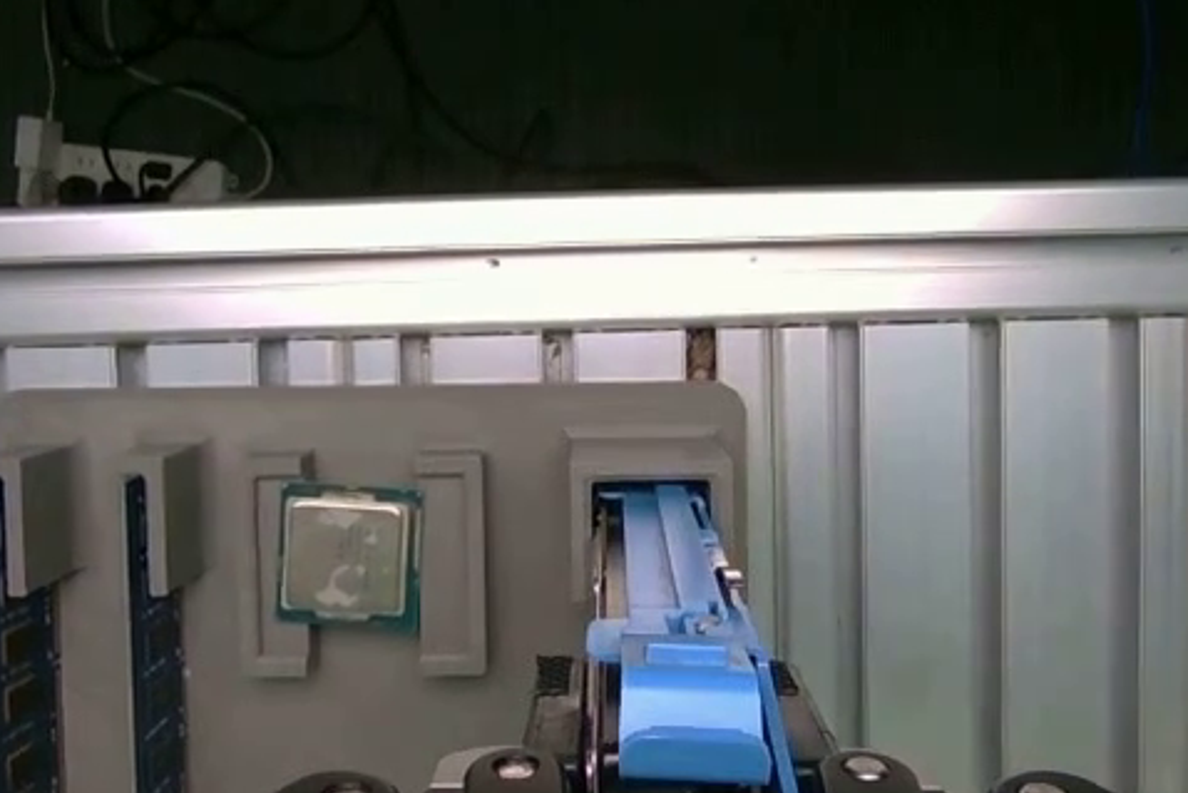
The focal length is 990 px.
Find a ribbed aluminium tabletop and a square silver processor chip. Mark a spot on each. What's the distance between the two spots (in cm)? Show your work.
Ribbed aluminium tabletop: at (1067, 535), depth ≈ 28.0 cm
Square silver processor chip: at (349, 555), depth ≈ 25.5 cm
Offset across the image ≈ 19.9 cm
Depth offset = 28.0 − 25.5 = 2.5 cm
Distance = √(offset across the image² + depth offset²) = √(19.9² + 2.5²) = 20.1 cm
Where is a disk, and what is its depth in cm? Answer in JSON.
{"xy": [667, 545], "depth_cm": 19.5}
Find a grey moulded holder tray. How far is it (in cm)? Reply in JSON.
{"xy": [498, 421], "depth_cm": 26.7}
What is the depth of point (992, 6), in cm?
111.1
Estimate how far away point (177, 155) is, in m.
1.104
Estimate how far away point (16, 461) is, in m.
0.245
